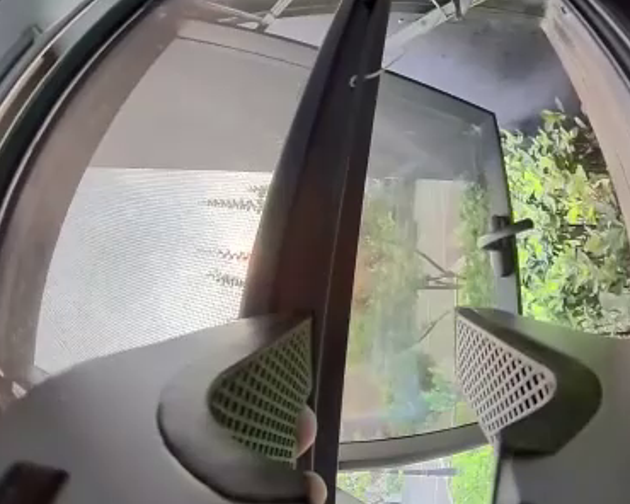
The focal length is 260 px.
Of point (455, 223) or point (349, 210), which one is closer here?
point (349, 210)

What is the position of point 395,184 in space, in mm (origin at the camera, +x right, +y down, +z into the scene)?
(141, -117, 433)

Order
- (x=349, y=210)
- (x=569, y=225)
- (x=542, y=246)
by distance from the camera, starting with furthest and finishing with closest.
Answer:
(x=542, y=246), (x=569, y=225), (x=349, y=210)

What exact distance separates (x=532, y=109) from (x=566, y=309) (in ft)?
1.828

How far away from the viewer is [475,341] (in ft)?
0.216

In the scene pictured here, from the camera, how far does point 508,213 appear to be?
1.324 ft

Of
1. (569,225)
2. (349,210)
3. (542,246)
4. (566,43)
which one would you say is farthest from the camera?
(542,246)

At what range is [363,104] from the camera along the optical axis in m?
0.109

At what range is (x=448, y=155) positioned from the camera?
0.462 m

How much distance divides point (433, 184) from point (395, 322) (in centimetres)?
26.3

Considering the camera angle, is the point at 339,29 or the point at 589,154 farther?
the point at 589,154

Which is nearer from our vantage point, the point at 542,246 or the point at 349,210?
the point at 349,210

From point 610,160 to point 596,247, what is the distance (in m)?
0.183

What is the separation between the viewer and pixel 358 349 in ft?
1.232

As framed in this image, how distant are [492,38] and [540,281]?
0.571 metres

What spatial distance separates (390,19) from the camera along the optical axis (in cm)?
33.4

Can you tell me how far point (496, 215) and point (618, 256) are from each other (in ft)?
0.791

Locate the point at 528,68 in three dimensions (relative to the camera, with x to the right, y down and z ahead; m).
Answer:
(0.492, -0.423, 0.366)

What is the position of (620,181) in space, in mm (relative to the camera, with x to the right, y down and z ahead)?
(340, -57, 155)

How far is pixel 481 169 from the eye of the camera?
469mm

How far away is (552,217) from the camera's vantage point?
1.316 ft

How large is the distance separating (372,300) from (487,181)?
36.4 cm

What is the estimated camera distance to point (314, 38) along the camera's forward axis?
16.16 inches
